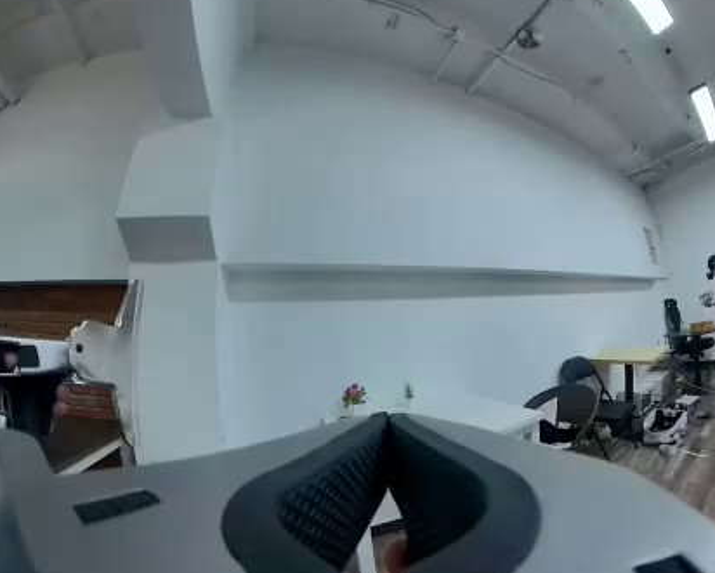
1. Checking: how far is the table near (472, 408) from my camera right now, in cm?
Approximately 109.4 cm.
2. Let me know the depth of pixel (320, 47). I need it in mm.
Approximately 1511 mm.
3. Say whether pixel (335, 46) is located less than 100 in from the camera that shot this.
Yes.
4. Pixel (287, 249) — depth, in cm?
Approximately 121.5 cm.
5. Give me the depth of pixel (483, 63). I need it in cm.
Approximately 154.3 cm.
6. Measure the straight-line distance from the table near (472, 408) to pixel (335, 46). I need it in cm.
Approximately 248.5 cm.
